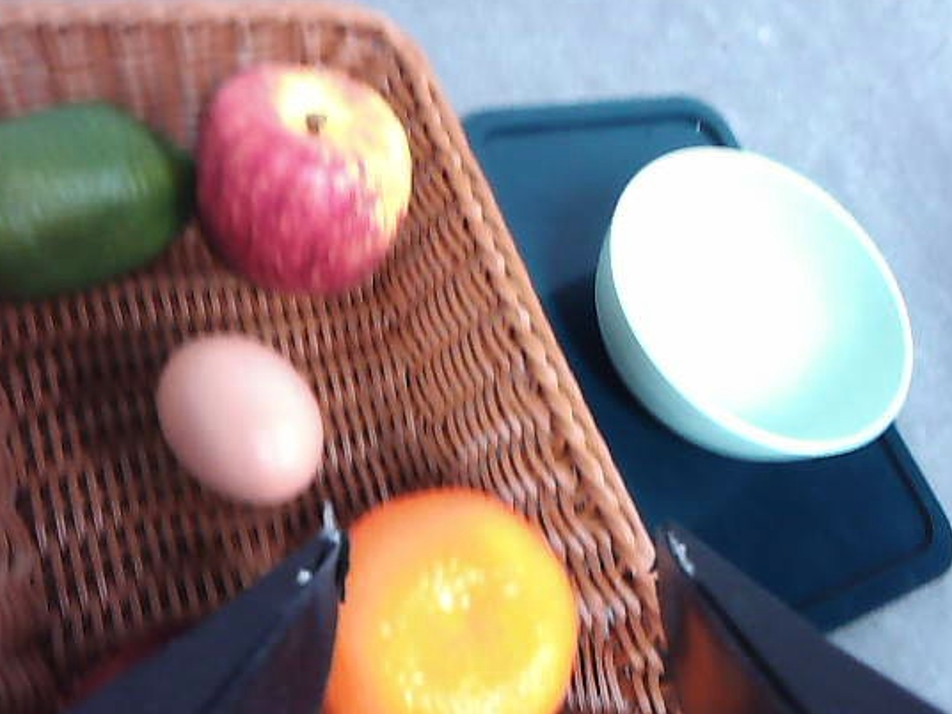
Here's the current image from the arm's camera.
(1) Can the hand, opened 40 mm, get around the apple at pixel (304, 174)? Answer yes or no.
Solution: No.
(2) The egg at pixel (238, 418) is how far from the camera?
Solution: 239 mm.
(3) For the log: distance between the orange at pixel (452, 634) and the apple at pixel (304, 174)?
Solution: They're about 143 mm apart.
